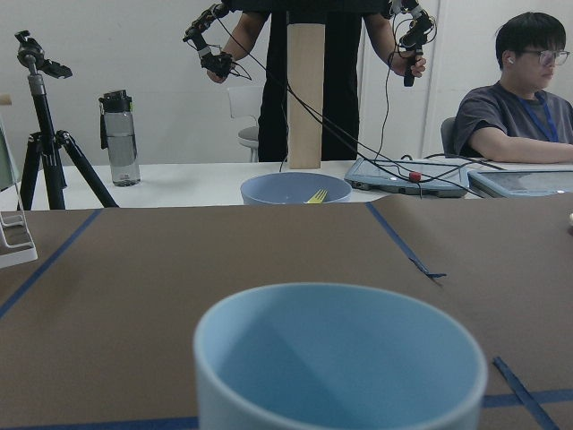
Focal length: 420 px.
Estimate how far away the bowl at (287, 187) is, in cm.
75.1
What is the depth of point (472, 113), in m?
1.408
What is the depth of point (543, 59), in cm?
130.3
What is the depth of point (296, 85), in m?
1.143
